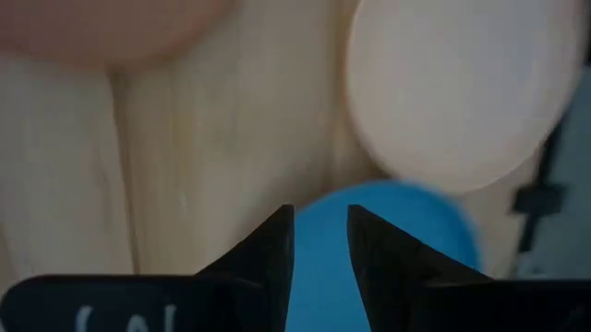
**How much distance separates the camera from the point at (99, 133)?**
0.17 m

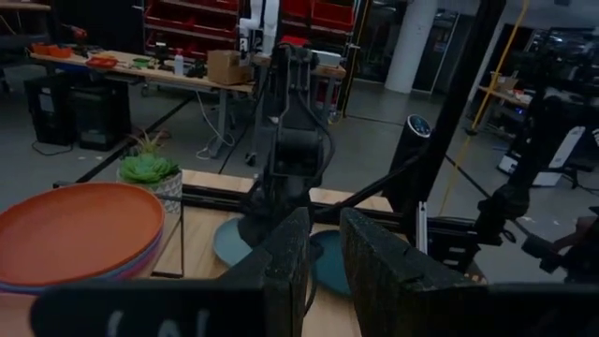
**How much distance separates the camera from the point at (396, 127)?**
4.65 m

